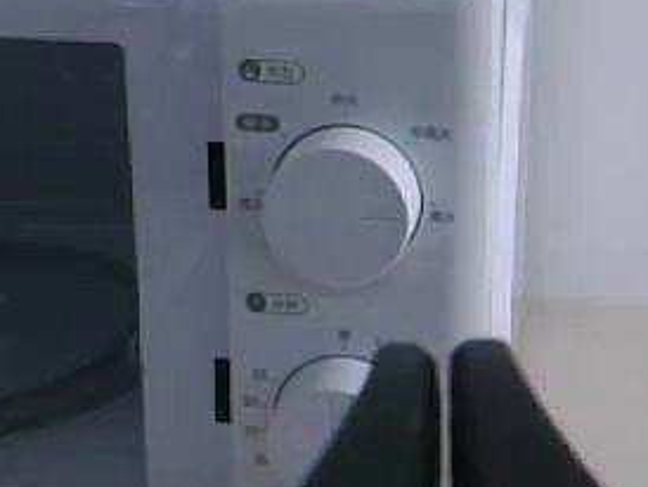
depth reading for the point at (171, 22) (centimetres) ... 37.0
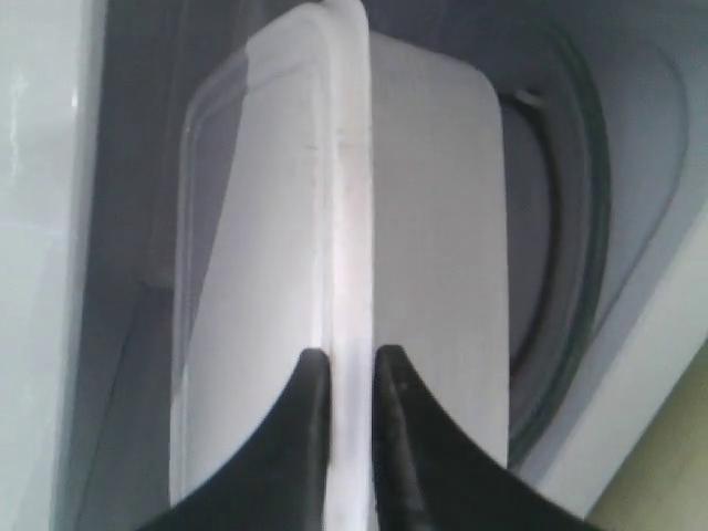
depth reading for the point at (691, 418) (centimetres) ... 22.0
